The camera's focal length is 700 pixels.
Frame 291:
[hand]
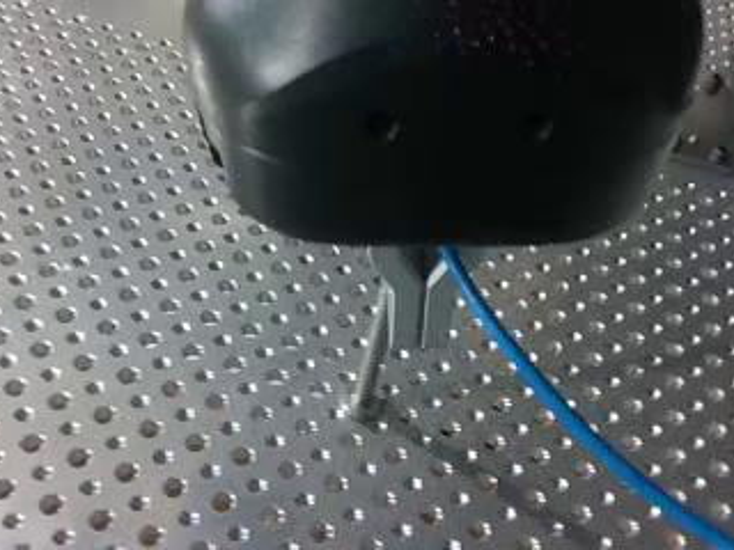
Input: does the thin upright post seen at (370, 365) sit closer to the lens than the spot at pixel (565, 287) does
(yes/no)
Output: Yes.
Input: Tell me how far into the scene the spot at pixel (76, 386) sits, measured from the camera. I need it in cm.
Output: 29.5
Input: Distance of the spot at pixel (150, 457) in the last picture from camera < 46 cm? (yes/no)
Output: Yes.
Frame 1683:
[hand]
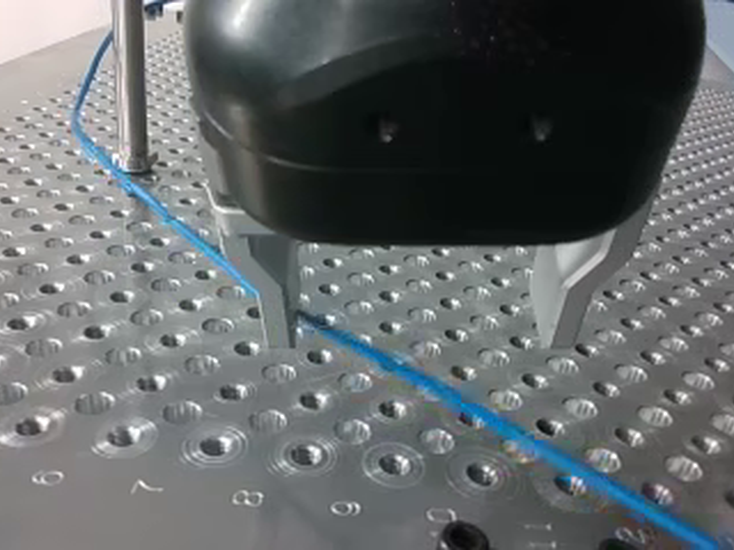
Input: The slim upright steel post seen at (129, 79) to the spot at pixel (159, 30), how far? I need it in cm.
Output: 36.1
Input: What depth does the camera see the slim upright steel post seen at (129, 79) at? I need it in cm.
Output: 28.3
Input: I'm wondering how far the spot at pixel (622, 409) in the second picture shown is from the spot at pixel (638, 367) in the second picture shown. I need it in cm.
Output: 2.5
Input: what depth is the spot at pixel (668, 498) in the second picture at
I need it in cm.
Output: 15.7
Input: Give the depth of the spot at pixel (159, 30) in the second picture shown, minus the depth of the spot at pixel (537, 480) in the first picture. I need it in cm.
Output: 31.5
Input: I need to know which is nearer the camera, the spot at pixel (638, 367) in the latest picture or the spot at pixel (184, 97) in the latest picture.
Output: spot at pixel (638, 367) in the latest picture
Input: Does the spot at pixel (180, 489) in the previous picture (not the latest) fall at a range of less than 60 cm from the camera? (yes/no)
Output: Yes.
